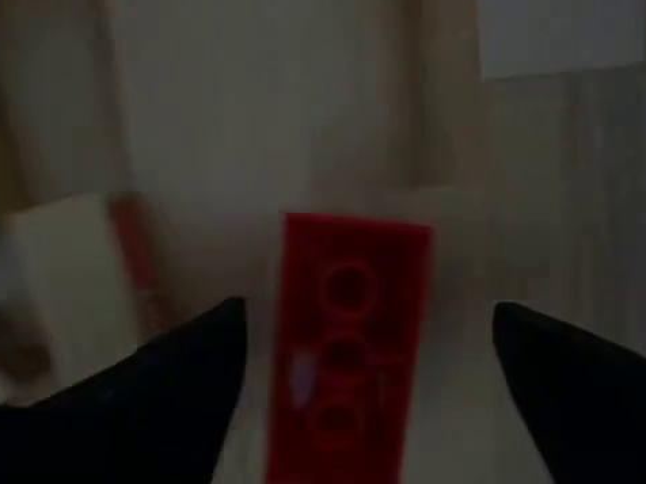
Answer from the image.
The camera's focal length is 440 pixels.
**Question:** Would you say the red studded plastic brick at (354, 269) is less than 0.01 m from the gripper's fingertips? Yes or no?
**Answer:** no

